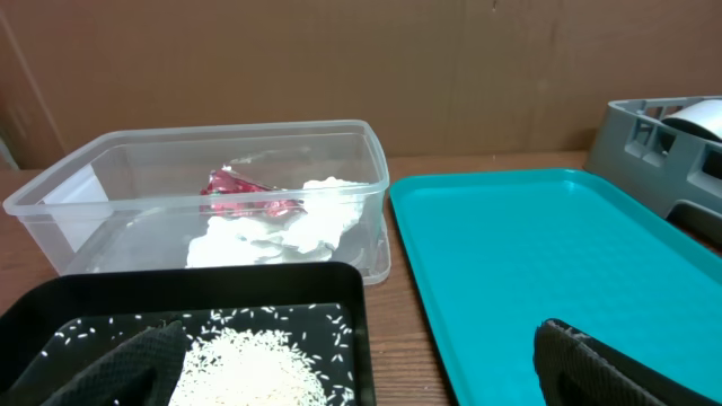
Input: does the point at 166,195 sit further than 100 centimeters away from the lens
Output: Nope
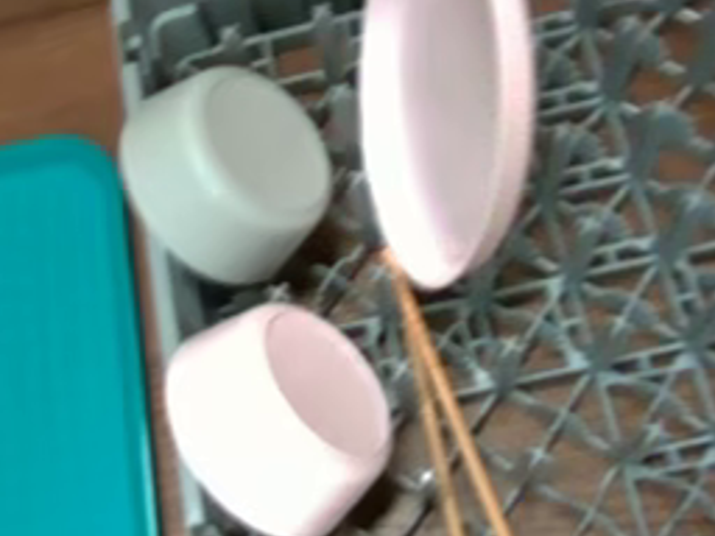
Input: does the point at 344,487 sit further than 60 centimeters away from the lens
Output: Nope
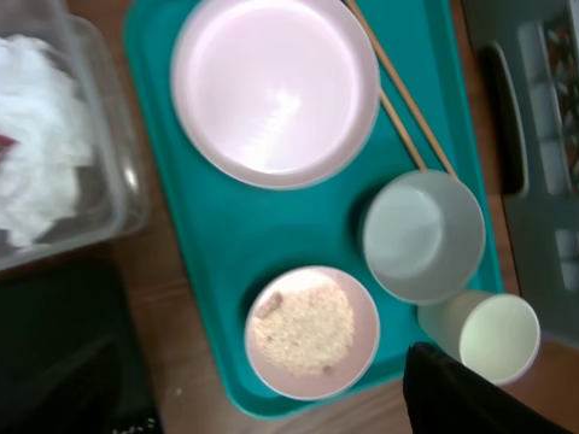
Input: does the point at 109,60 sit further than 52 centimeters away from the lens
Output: Nope
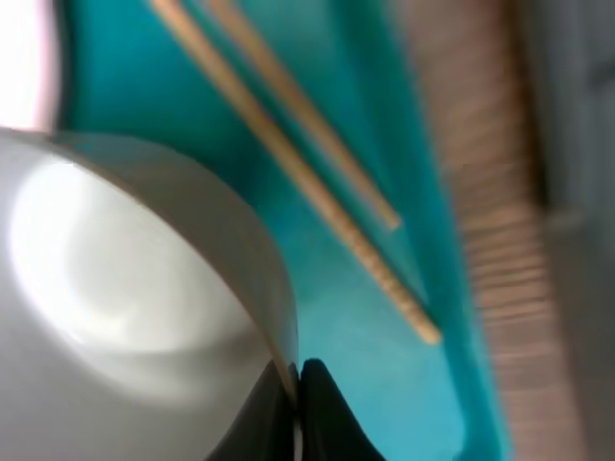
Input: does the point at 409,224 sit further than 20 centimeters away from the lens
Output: Nope
